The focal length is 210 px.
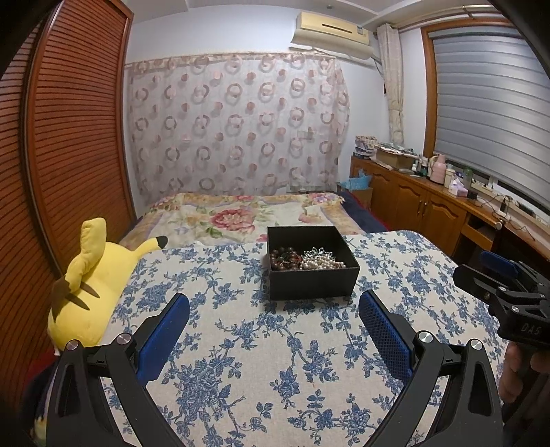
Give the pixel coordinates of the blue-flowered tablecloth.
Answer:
(241, 361)

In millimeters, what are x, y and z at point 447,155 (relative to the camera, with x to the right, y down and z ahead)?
(1556, -708, 1345)

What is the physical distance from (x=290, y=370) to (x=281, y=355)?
0.024 metres

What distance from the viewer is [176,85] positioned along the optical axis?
1.510 metres

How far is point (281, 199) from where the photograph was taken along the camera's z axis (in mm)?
1467

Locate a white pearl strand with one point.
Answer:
(321,263)

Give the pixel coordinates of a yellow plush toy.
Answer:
[86, 285]

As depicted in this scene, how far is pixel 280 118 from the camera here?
1.883 meters

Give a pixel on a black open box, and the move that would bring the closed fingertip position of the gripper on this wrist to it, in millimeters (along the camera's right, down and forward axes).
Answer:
(311,280), offset (50, 29, 151)

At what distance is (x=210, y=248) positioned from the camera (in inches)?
16.28

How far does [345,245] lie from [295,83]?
2.062m

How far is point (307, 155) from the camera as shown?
6.897 ft

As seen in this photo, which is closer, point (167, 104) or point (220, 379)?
point (220, 379)

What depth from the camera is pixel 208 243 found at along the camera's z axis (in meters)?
0.936

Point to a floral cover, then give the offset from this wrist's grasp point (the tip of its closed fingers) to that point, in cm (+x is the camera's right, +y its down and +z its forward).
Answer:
(241, 217), offset (-19.8, -13.4, 109.1)

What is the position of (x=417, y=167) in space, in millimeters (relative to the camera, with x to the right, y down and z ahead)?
(1302, -607, 1544)

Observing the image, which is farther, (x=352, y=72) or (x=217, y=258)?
(x=352, y=72)

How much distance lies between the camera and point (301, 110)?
6.130 feet

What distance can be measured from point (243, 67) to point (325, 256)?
208.7cm

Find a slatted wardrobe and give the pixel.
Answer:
(69, 138)

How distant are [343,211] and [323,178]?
3.434ft

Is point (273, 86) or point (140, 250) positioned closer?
point (140, 250)

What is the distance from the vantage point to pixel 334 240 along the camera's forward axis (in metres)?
0.382
